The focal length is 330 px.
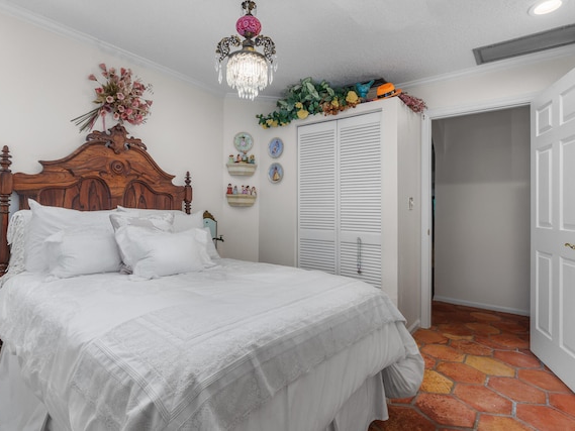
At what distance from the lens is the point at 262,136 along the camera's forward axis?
153 inches

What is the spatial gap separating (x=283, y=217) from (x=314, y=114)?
117cm

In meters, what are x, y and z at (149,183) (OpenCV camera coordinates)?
(-1.27, -0.30, 2.94)

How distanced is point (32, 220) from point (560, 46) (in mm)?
4218

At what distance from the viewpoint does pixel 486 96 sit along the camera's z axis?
10.3 ft

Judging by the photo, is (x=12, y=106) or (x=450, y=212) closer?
(x=12, y=106)

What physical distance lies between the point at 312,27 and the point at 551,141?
6.49 feet

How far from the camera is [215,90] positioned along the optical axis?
12.0 feet

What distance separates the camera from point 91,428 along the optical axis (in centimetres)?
96

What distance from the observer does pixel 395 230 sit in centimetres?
296

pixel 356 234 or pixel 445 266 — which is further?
pixel 445 266

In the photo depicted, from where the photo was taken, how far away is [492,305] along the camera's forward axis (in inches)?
159

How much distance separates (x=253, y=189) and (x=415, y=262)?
1946 mm

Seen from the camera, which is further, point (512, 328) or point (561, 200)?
point (512, 328)

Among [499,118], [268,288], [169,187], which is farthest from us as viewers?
[499,118]

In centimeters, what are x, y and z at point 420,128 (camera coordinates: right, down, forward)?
(138, -91, 345)

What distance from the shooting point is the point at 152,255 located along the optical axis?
1992mm

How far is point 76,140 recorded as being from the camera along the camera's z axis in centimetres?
255

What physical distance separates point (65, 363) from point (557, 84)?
340cm

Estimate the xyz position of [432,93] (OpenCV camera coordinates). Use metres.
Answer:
(1.48, -1.25, 3.40)

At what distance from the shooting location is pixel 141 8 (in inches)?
86.3

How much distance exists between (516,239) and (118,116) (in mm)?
4413

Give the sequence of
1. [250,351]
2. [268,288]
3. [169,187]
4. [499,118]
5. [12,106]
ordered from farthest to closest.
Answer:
[499,118]
[169,187]
[12,106]
[268,288]
[250,351]
